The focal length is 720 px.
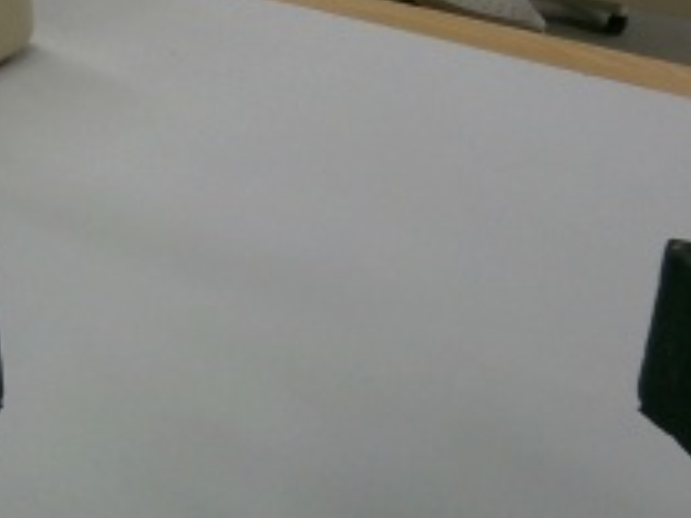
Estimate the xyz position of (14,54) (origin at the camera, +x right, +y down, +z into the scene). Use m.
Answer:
(-0.160, -0.099, 0.330)

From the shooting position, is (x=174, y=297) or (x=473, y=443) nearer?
(x=473, y=443)

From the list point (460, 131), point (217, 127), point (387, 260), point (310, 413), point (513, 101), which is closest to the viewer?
point (310, 413)

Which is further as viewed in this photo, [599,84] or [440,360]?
[599,84]

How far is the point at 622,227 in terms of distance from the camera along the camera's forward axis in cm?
27.6

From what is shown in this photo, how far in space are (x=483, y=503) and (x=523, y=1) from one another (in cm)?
190.7

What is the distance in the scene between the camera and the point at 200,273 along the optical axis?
0.751ft

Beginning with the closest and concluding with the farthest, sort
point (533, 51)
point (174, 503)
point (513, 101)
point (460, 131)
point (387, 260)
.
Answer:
1. point (174, 503)
2. point (387, 260)
3. point (460, 131)
4. point (513, 101)
5. point (533, 51)

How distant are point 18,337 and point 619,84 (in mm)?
305

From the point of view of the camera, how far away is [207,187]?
26.5cm

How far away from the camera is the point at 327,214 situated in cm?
26.2

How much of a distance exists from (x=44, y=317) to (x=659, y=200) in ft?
0.754

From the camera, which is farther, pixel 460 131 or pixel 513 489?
pixel 460 131

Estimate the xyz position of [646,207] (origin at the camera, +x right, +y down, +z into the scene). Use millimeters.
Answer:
(113, -20, 288)

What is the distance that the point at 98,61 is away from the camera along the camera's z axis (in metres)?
0.333

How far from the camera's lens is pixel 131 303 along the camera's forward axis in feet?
0.704

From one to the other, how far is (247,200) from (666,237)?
0.152 meters

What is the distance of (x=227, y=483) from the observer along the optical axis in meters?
0.174

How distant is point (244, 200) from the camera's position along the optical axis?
0.262m

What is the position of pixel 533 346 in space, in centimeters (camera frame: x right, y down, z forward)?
(5.5, 2.6, 22.3)

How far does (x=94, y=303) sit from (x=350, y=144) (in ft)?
0.433

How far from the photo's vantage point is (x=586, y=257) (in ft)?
0.855

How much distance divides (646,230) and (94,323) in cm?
19.7
